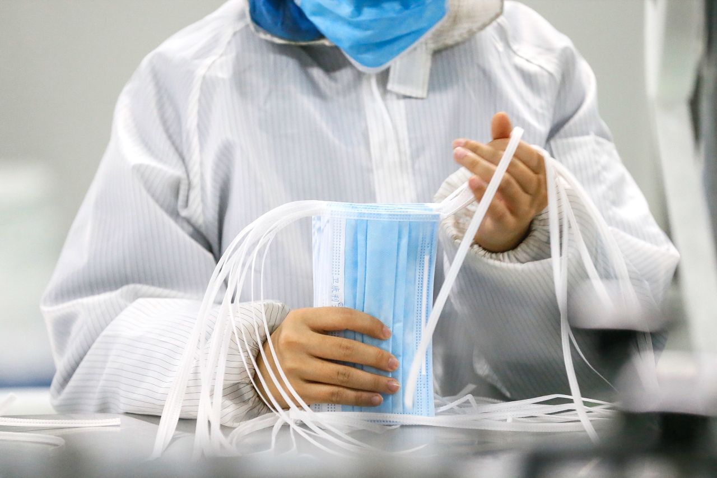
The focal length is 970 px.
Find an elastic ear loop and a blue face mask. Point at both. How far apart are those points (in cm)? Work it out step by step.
Elastic ear loop: at (457, 265), depth ≈ 69.3 cm
Blue face mask: at (381, 284), depth ≈ 75.5 cm
Difference across the image ≈ 5.6 cm
Depth difference = 75.5 - 69.3 = 6.2 cm
Distance = √(difference across the image² + depth difference²) = √(5.6² + 6.2²) = 8.4 cm
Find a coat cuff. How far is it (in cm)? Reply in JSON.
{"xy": [465, 215], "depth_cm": 85.5}
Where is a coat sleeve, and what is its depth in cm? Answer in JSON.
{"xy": [138, 268], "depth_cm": 97.1}
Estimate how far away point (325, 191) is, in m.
1.017
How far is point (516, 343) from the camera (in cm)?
92.7
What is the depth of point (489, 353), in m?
0.959
